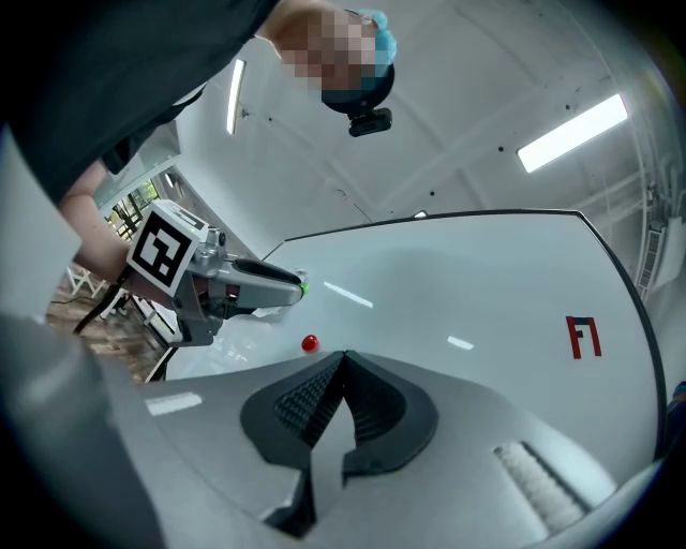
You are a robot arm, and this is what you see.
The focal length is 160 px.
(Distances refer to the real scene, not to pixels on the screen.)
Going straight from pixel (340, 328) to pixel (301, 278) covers 223 mm.
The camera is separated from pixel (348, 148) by 2000 mm.
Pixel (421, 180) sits 1846 mm from the camera.
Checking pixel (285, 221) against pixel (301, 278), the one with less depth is pixel (301, 278).
